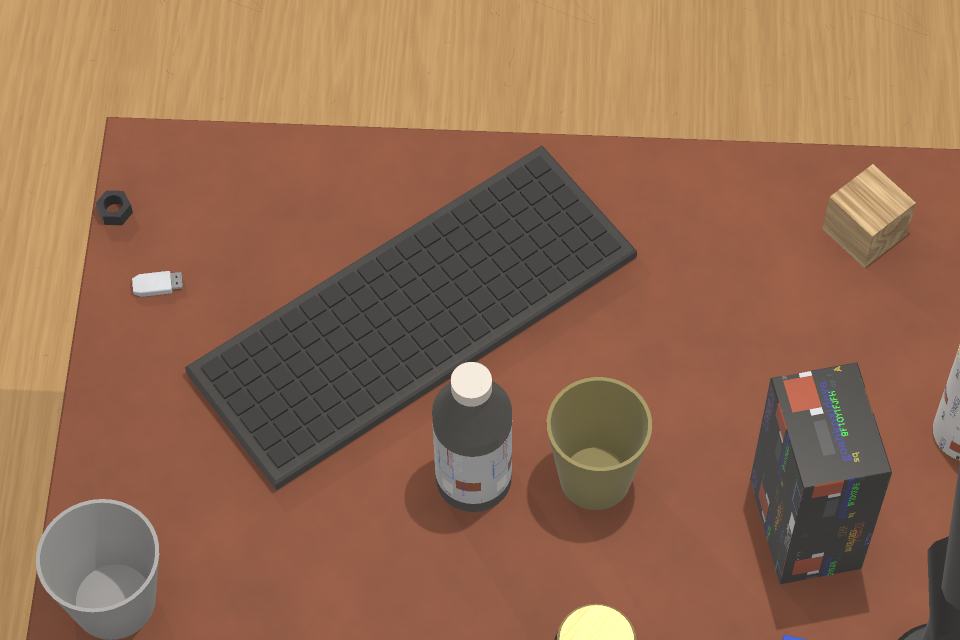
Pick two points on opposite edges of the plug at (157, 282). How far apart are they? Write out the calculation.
True size ≈ 3.9 cm
Edge pixels: (133, 286), (181, 280)
Size in the image = √((181 - 133)² + (286 - 280)²) = 48 px
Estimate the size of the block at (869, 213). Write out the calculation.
True size ≈ 6.8 cm
Edge pixels: (840, 245), (896, 185)
Size in the image = √((896 - 840)² + (245 - 185)²) = 82 px
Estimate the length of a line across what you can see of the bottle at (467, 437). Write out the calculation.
True size ≈ 5.8 cm
Edge pixels: (433, 437), (511, 437)
Size in the image = 511 - 433 = 78 px
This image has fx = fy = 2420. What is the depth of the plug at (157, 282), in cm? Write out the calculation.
Depth = focal length × true size / size in the image = 2420 × 3.9 / 48 = 196.6 cm
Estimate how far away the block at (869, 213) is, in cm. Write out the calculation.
Depth = focal length × true size / size in the image = 2420 × 6.8 / 82 = 200.7 cm
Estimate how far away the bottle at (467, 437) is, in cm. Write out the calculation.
Depth = focal length × true size / size in the image = 2420 × 5.8 / 78 = 179.9 cm
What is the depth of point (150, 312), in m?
1.98
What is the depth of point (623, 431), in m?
1.88
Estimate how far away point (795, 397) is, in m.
1.74
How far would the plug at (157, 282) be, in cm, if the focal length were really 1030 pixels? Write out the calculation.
Depth = focal length × true size / size in the image = 1030 × 3.9 / 48 = 83.7 cm
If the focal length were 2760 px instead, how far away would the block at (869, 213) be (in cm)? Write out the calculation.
Depth = focal length × true size / size in the image = 2760 × 6.8 / 82 = 228.9 cm
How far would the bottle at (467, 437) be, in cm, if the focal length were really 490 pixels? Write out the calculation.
Depth = focal length × true size / size in the image = 490 × 5.8 / 78 = 36.4 cm
